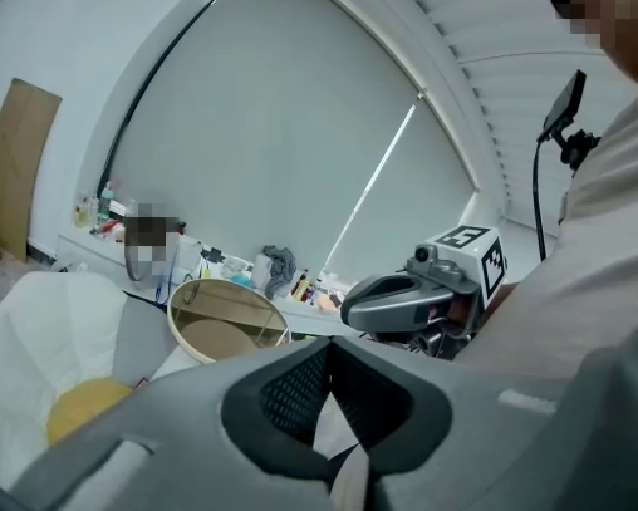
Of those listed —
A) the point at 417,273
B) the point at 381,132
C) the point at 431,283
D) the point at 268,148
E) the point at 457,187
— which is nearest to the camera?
the point at 431,283

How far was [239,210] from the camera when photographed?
1247mm

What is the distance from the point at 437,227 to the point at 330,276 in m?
1.56

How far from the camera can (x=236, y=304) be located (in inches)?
46.99

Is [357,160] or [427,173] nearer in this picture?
[357,160]

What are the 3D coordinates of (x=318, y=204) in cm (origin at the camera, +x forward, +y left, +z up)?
(144.2, 0.8, 40.2)

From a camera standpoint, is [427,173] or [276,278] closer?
[276,278]

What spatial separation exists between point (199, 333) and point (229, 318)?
0.816ft

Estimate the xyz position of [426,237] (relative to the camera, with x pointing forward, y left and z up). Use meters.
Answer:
(2.128, -1.330, 0.210)

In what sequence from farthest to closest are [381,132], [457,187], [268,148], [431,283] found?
[457,187], [381,132], [268,148], [431,283]

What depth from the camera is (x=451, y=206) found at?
2.11m

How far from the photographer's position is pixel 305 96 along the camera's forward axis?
1075mm

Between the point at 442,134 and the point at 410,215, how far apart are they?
3.287 ft

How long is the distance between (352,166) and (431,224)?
52.47 inches

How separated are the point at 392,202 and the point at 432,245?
5.505 ft

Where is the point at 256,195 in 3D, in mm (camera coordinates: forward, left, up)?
(1252, 435, 414)

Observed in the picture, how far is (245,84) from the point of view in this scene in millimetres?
920

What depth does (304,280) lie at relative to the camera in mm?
1495

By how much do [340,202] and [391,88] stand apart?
1.13m

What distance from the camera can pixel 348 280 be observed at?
187.7 centimetres

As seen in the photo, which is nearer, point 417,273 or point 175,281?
point 417,273

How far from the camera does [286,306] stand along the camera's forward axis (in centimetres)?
146.2

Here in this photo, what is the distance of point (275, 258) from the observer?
1.35 metres
